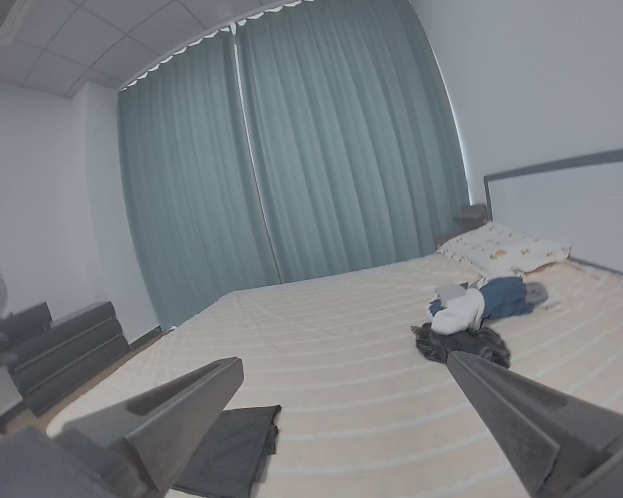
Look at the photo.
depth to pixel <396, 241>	174.8 centimetres
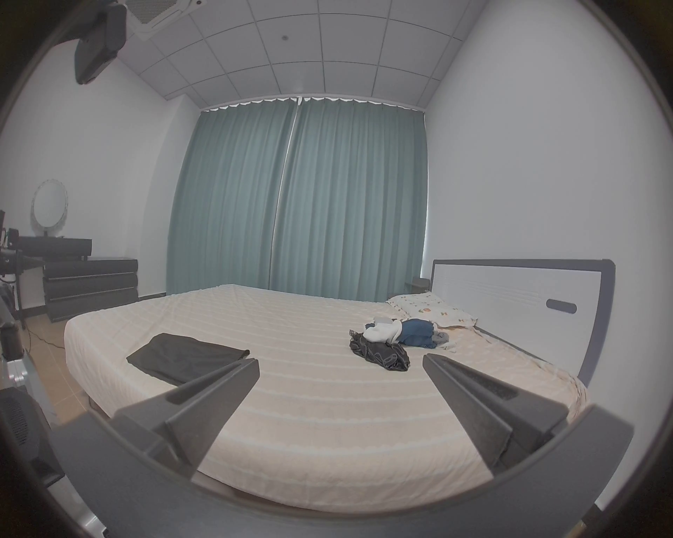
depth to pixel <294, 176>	192.7 centimetres
